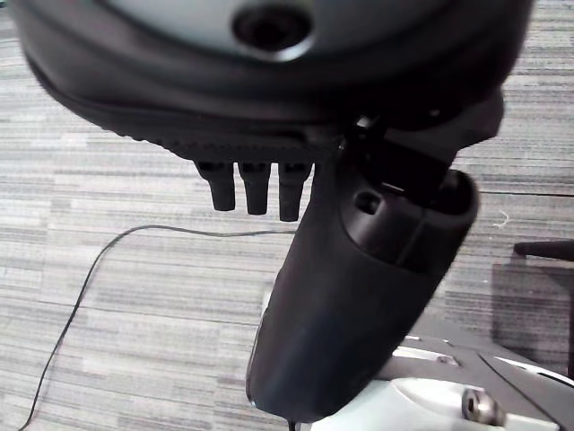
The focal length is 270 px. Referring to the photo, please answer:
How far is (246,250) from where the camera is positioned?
0.683m

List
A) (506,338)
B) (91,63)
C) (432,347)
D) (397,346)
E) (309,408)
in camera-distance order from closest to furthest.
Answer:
(91,63) → (397,346) → (309,408) → (432,347) → (506,338)

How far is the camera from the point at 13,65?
2.712 ft

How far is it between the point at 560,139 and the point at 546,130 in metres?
0.037

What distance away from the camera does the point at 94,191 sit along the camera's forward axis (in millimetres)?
753

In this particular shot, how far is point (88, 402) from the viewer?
0.694 m

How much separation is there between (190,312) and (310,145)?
71.2cm

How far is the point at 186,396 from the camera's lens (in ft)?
2.168

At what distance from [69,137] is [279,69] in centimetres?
98.9

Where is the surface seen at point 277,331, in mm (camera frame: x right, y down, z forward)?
(-4, 37, 93)

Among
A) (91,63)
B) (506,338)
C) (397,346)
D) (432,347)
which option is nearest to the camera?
(91,63)

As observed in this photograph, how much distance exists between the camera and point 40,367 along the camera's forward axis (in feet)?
2.367

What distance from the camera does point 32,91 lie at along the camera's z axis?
2.653 ft

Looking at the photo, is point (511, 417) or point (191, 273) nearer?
point (511, 417)

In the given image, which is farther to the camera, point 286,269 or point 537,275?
point 537,275

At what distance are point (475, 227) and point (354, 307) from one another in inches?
27.28

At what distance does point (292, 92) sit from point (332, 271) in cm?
4.2

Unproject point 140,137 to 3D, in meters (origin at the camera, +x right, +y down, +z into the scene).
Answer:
(-0.033, -0.019, 0.061)

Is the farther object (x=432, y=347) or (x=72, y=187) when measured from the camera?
(x=72, y=187)

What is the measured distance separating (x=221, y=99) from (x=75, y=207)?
91.3 cm

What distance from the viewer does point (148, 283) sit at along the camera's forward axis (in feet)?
2.314

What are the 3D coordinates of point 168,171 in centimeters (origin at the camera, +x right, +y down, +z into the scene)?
(-32.3, -14.1, 73.3)

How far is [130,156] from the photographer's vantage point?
751 millimetres
